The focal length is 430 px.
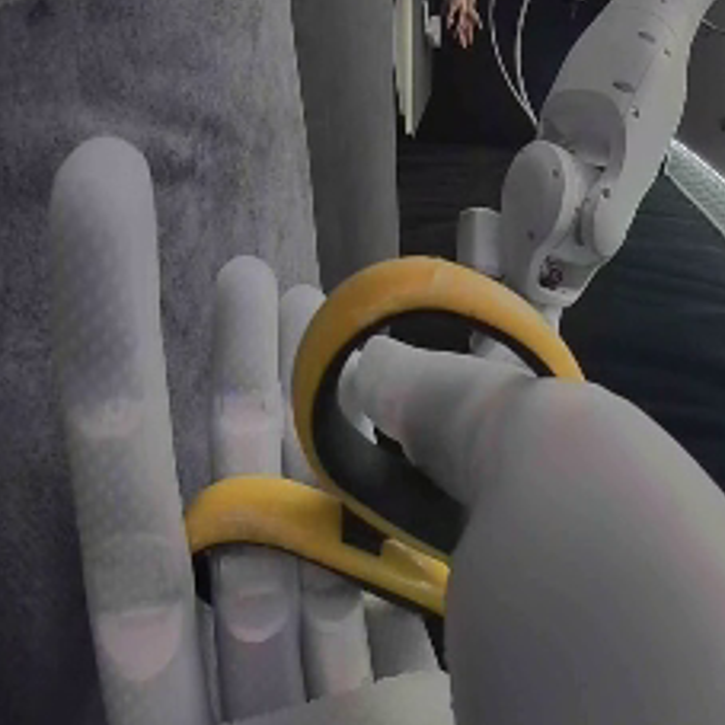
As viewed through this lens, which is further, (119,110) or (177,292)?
(177,292)

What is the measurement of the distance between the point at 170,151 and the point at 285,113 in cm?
12.0

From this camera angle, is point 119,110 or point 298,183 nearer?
point 119,110

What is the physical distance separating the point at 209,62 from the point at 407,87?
1470 millimetres

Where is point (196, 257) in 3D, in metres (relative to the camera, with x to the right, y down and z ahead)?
(-0.069, -0.036, 0.175)

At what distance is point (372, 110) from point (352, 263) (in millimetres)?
173

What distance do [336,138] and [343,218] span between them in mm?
61

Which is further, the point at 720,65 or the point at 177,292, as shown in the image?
the point at 720,65

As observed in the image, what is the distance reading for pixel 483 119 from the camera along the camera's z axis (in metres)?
2.336

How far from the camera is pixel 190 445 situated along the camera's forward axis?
0.553 feet

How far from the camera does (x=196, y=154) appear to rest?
171mm

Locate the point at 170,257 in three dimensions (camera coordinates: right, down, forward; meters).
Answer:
(-0.073, -0.034, 0.159)

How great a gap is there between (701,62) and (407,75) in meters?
1.723

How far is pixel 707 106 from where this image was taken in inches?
66.20

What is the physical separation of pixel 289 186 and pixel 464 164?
2.125 meters

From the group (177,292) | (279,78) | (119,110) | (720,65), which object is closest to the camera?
(119,110)

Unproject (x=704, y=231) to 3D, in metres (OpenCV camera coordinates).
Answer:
(1.558, -0.575, 1.593)

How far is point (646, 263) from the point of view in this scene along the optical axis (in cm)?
144.6

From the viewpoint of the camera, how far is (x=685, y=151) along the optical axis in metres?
1.852

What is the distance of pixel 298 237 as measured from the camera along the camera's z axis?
290 mm

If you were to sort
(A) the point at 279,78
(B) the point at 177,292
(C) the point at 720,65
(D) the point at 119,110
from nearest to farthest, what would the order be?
(D) the point at 119,110, (B) the point at 177,292, (A) the point at 279,78, (C) the point at 720,65

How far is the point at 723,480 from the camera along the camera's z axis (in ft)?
2.701

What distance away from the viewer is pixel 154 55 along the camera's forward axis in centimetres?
13.9
